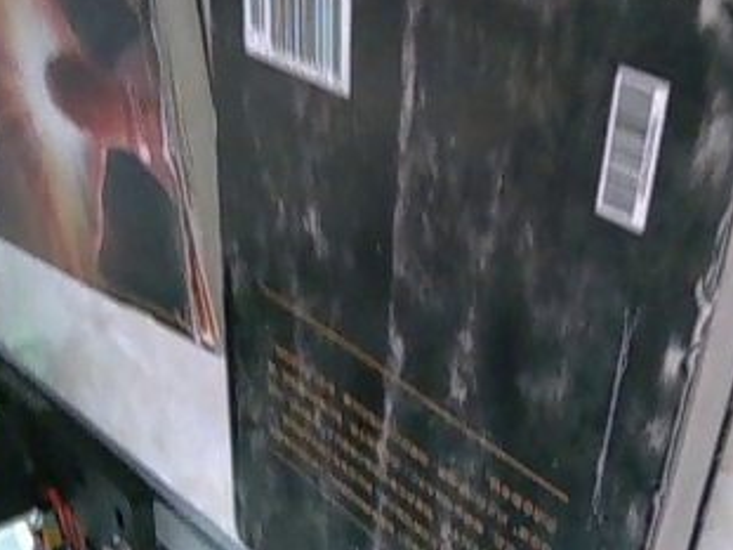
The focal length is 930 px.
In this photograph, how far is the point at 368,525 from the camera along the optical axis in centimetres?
24.8

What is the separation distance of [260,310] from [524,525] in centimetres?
9.7

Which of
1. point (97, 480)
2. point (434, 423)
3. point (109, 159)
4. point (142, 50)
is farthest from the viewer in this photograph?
point (97, 480)

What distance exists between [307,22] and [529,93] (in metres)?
0.064

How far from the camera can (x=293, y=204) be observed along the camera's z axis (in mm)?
230

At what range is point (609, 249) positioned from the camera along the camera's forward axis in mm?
157

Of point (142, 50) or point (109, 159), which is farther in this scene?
point (109, 159)

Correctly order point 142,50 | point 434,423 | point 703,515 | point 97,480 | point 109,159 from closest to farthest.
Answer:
point 703,515 → point 434,423 → point 142,50 → point 109,159 → point 97,480

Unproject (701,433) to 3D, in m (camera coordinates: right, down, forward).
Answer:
(0.062, 0.029, 0.165)

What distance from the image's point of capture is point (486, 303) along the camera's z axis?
18.6 centimetres

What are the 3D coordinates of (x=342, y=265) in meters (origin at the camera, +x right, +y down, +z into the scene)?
(-0.005, -0.002, 0.221)

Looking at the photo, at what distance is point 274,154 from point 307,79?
0.085ft

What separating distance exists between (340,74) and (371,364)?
6.9 centimetres

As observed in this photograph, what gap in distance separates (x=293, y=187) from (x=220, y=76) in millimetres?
36

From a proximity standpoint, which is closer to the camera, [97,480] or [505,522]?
[505,522]

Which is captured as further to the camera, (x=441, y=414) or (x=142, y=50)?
(x=142, y=50)

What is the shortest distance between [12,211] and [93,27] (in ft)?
0.411

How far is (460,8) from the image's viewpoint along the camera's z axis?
16.8 cm

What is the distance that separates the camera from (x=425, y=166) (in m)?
0.188

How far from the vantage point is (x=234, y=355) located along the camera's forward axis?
27.7 centimetres

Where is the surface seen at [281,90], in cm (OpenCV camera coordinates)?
(-1.9, -4.3, 21.9)

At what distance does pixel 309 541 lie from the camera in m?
0.277

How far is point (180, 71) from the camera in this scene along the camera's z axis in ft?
0.853
